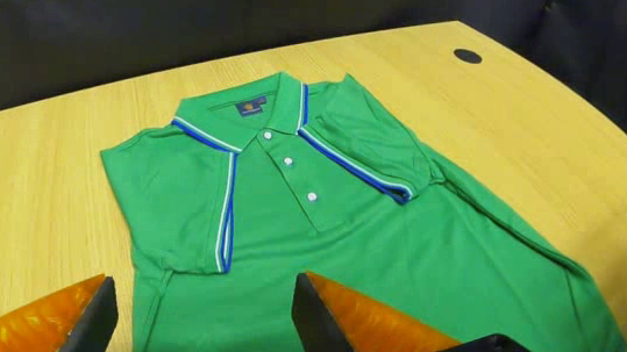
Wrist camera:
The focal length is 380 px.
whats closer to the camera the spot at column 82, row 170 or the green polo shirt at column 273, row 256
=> green polo shirt at column 273, row 256
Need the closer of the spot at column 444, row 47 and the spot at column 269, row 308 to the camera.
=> spot at column 269, row 308
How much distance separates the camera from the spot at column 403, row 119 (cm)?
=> 44.0
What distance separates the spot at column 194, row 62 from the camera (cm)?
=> 51.8
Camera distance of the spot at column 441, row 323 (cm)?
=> 25.6
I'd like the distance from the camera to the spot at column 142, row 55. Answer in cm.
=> 46.6
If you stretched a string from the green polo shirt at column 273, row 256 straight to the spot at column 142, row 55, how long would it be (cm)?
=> 38.5
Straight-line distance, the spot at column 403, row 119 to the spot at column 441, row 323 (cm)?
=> 27.3
